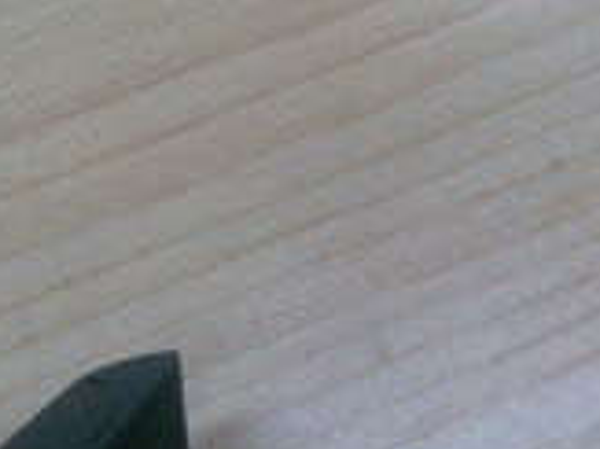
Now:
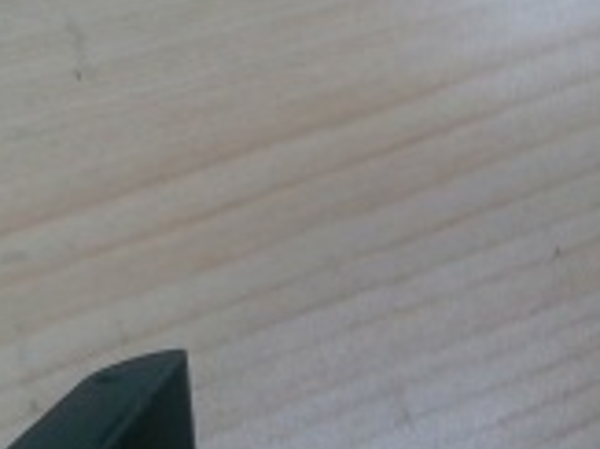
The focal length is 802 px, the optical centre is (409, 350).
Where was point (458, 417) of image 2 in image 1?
[446, 356]
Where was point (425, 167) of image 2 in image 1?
[403, 73]
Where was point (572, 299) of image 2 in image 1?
[574, 217]
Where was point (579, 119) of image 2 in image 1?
[579, 11]
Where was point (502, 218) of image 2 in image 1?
[492, 128]
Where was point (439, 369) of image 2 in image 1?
[424, 302]
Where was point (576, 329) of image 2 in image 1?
[579, 250]
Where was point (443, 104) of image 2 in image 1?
[423, 1]
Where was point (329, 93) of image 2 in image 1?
out of view
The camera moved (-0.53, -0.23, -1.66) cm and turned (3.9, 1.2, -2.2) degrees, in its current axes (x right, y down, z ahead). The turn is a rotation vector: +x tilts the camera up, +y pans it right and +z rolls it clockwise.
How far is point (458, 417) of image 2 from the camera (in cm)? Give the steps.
In image 1: (446, 356)
Lens distortion: small
Corrected for the turn = (446, 356) rotated by (-3.9, -1.2, 2.2) degrees = (428, 412)
Disparity in x = 428 - 458 = -30 px
Pixels from centre = 428 - 409 = 19 px
Depth = (focal length * move right - pixels from centre * move ahead) / disparity = (802 * (-0.53) - 19 * (-1.66)) / (-30) = (-425.06 - (-31.54)) / (-30) = -393.52 / (-30) = 13.1 cm
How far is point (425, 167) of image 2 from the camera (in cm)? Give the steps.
In image 1: (403, 73)
Lens distortion: small
Corrected for the turn = (403, 73) rotated by (-3.9, -1.2, 2.2) degrees = (396, 132)
Disparity in y = 132 - 167 = -35 px
Pixels from centre = 132 - 350 = -218 px
Depth = (focal length * move down - pixels from centre * move ahead) / disparity = (802 * (-0.23) - (-218) * (-1.66)) / (-35) = (-184.46 - 361.88) / (-35) = -546.34 / (-35) = 15.6 cm
